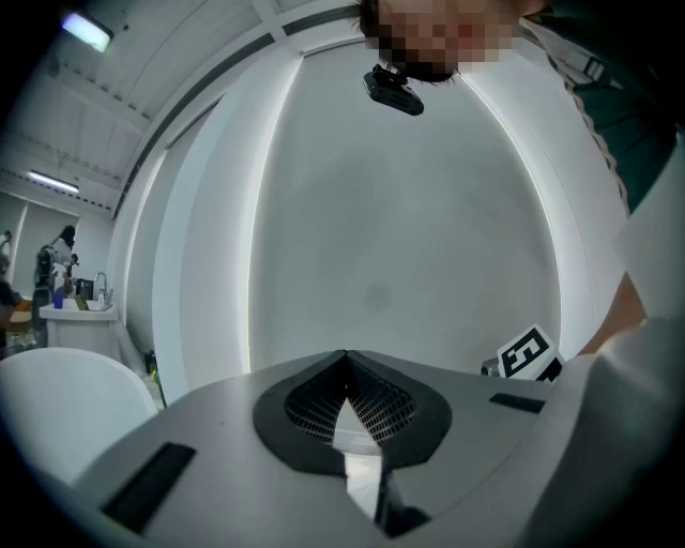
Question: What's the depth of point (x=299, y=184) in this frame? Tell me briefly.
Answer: Its depth is about 0.377 metres.

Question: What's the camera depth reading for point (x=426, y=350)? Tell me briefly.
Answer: I'd estimate 0.288 metres.

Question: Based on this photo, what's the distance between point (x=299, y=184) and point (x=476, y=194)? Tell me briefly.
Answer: Around 0.415 metres, point to point.

